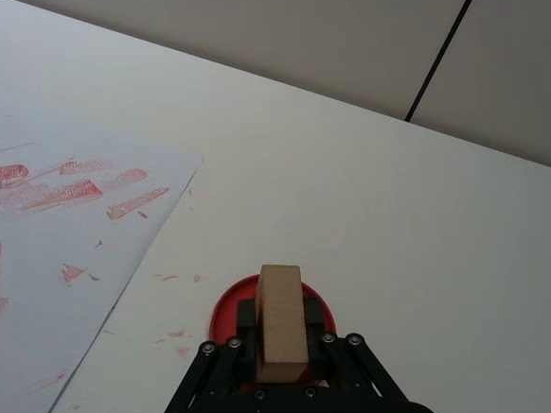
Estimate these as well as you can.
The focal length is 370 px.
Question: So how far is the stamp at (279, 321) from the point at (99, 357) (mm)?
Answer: Approximately 98 millimetres.

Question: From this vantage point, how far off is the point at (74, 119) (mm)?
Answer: 276 millimetres.

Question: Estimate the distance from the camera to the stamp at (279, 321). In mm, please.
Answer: Depth: 150 millimetres.

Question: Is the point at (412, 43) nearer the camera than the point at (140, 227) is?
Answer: No.

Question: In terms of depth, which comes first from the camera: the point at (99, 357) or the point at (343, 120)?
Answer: The point at (99, 357) is nearer the lens.

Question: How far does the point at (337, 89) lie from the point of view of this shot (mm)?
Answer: The point at (337, 89) sits about 353 millimetres away.

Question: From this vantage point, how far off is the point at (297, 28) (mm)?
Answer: Approximately 323 millimetres.

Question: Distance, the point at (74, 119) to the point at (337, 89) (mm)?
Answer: Around 227 millimetres, point to point.

